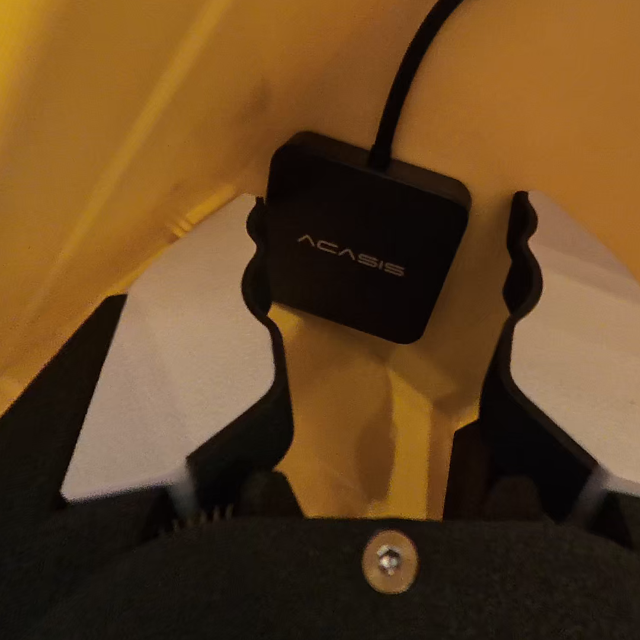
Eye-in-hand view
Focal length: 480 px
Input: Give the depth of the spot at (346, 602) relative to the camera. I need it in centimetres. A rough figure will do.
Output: 5 centimetres.
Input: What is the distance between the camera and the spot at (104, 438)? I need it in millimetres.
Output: 75 millimetres.
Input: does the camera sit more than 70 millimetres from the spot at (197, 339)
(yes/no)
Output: Yes.
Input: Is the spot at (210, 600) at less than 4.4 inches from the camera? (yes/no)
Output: Yes.
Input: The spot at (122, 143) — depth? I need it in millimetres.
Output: 70 millimetres.
